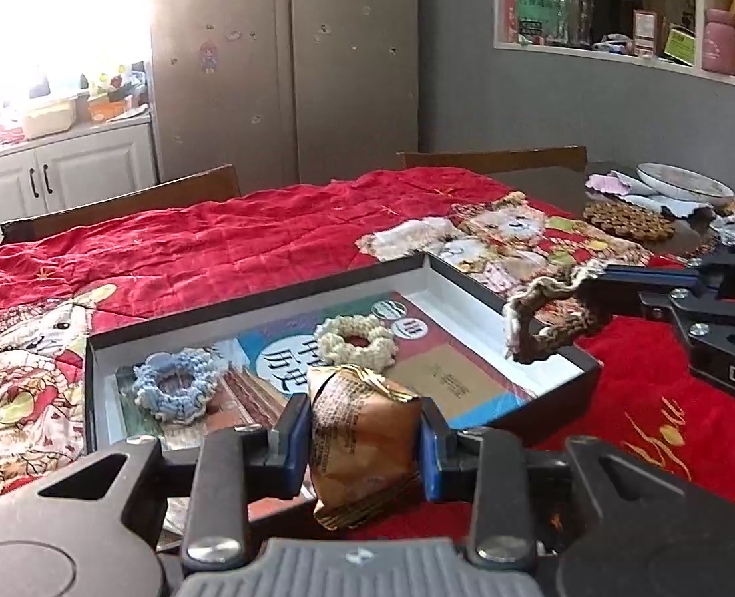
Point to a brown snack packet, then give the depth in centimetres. (361, 444), 13.3 cm
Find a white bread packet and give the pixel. no white bread packet in this image
